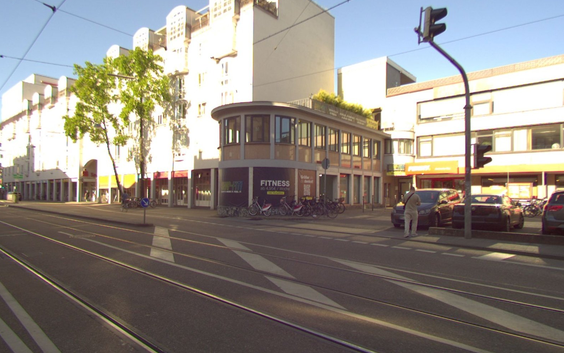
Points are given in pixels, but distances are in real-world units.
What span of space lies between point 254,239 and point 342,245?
3004 millimetres

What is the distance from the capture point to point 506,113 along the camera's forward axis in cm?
2867

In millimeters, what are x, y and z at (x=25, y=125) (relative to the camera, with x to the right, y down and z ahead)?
(-49538, -9641, 65922)

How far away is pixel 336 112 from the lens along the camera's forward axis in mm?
27063

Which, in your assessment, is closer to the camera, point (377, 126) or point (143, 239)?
point (143, 239)

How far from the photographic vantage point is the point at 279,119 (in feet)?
70.6

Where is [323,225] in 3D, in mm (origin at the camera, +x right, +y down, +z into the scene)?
(2054, 2343, 17747)

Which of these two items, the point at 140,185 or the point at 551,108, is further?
the point at 140,185

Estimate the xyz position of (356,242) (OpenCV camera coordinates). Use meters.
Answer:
(2.51, 2.17, 12.19)

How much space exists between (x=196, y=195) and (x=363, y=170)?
17406 millimetres

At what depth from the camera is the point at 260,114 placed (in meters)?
21.2

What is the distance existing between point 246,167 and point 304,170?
3944 millimetres

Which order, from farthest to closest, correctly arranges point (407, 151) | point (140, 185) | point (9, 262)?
point (140, 185)
point (407, 151)
point (9, 262)

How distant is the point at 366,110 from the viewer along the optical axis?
31.1 m

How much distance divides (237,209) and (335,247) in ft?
36.7

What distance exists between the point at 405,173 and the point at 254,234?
839 inches

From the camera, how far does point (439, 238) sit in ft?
42.3

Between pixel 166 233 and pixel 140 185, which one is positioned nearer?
pixel 166 233

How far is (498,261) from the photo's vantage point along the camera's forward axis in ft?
29.3

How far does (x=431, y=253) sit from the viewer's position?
9915 mm

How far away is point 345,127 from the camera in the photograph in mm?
26430

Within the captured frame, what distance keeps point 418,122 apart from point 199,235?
25.7 metres

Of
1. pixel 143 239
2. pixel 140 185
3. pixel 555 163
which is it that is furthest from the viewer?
pixel 140 185
